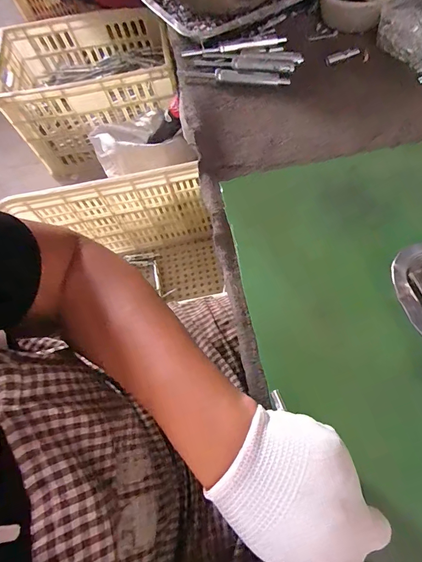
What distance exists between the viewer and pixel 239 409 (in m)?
0.235

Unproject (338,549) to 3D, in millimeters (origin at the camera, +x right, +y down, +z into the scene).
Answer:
(75, 154, 198)

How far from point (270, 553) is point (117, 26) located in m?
1.388

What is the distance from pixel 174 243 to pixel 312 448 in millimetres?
892

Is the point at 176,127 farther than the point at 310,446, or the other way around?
the point at 176,127

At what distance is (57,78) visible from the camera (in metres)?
1.231

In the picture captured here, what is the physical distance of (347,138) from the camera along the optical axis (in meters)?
0.416

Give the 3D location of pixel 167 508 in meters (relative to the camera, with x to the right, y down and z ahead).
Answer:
(-0.037, 0.219, 0.354)

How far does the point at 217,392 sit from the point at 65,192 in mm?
749

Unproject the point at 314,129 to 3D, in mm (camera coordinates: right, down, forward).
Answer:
(135, -193, 428)

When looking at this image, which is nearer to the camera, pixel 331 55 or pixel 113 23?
pixel 331 55

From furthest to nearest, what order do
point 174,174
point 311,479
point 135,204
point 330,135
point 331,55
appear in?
point 135,204 > point 174,174 > point 331,55 > point 330,135 > point 311,479

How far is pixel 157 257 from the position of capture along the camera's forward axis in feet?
3.457

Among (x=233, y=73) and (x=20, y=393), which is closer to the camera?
(x=20, y=393)

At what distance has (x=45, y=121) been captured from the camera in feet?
3.579

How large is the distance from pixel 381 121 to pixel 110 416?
450 mm

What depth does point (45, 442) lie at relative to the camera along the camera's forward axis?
22.5 centimetres

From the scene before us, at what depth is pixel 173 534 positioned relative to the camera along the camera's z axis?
360 millimetres

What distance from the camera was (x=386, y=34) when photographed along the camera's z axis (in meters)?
0.466

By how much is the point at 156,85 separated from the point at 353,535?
110.7 cm

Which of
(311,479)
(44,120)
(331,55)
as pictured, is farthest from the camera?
(44,120)

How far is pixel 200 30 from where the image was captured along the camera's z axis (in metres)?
0.514

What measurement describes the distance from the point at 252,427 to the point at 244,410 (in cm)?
1.2
